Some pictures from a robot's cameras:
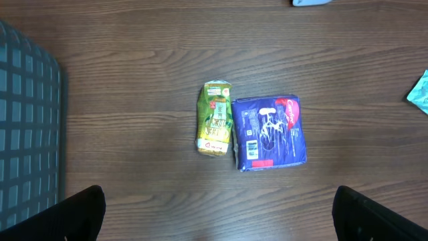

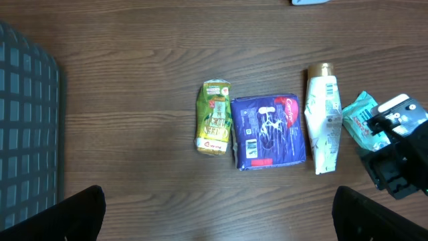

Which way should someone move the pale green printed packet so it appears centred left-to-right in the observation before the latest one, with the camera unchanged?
Left.

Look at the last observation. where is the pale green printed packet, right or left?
Right.

